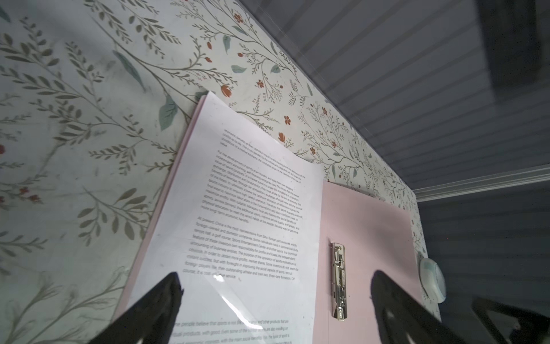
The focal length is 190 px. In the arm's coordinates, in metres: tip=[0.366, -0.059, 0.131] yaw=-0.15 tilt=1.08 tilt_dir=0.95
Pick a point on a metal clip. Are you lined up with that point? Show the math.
Metal clip: pixel (337, 248)
Going straight down, the gripper lands at: (189, 276)
Error right in the picture ≈ 0.230 m
Error up in the picture ≈ 0.032 m
Picture right, in the arm's axes = (cos(yaw), sin(yaw)) = (cos(-0.15), sin(-0.15)) = (0.989, -0.149)
Picture up, in the arm's axes = (-sin(yaw), cos(yaw)) = (0.149, 0.989)
Move = error right * picture right + error up * picture up = 0.230 * (0.989, -0.149) + 0.032 * (0.149, 0.989) = (0.232, -0.003) m
Target = tip + move = (0.366, -0.059) + (0.232, -0.003) = (0.598, -0.062) m
Distance to move = sqrt(0.232^2 + (-0.003)^2) = 0.232 m
Lined up (within 0.02 m)? 0.232 >= 0.02, so no
